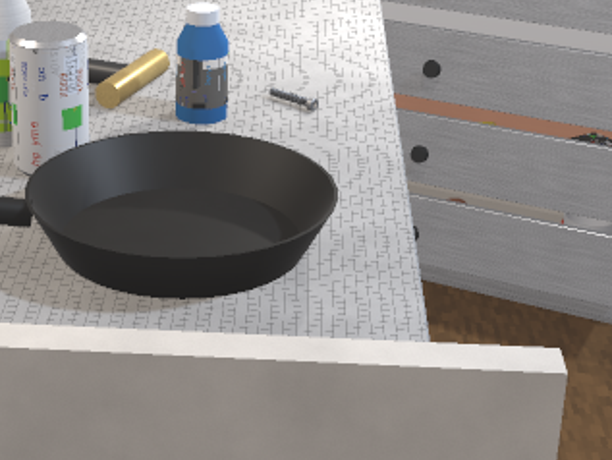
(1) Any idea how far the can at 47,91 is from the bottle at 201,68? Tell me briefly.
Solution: Best guess: 0.2 meters.
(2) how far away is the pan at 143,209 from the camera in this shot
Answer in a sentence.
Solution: I'd estimate 1.2 meters.
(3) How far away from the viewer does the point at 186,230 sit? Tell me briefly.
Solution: Close to 1.2 meters.
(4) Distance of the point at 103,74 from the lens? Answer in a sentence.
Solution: It's roughly 1.5 meters from the lens.
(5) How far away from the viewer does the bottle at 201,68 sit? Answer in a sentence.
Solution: Its depth is about 1.4 meters.
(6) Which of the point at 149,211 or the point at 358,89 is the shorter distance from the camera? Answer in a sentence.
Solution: I'd say the point at 149,211.
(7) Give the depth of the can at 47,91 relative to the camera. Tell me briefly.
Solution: Depth: 1.2 meters.
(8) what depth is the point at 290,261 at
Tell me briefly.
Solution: 1.1 meters, roughly.
